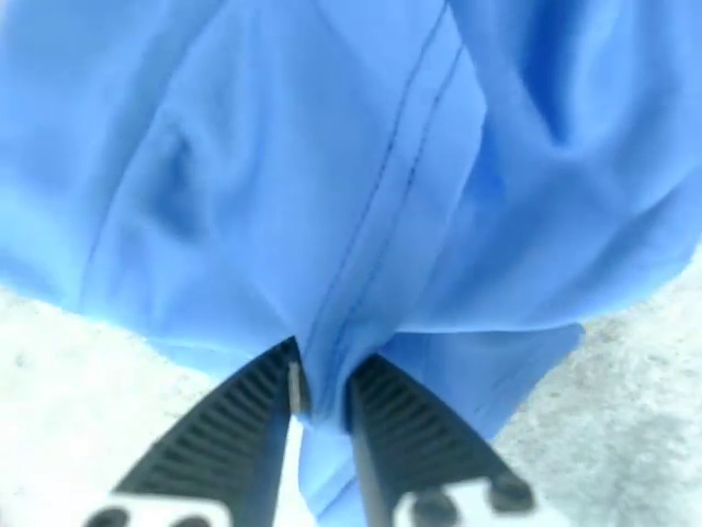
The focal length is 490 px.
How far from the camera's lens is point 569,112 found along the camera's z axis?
0.140 meters

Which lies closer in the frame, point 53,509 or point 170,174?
point 170,174

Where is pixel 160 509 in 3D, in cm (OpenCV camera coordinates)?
(-2.7, 3.6, 7.2)

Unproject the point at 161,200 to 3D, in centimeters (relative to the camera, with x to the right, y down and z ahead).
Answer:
(-5.8, -2.0, 15.4)

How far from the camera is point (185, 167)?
0.497 feet

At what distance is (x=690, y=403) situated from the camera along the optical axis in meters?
0.198

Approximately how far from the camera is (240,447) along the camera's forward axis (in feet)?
0.297

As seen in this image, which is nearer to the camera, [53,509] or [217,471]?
[217,471]

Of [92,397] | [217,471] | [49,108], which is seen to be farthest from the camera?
[92,397]

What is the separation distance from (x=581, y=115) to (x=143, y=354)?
174 millimetres

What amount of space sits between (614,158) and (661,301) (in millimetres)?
69

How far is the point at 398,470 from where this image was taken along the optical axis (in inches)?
3.40

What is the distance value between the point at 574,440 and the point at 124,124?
20.5 cm

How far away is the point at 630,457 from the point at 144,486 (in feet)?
0.670

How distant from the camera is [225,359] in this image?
0.177 metres

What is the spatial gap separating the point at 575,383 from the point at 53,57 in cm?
20.9

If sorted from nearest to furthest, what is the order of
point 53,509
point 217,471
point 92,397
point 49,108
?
point 217,471, point 49,108, point 92,397, point 53,509

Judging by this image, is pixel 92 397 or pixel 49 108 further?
pixel 92 397

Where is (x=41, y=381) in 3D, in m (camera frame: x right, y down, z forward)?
(-0.125, 0.047, 0.202)

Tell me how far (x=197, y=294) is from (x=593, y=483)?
18.5 cm

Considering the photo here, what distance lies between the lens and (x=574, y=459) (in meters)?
0.211

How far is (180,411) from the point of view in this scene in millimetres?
206

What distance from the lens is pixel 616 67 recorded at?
136mm
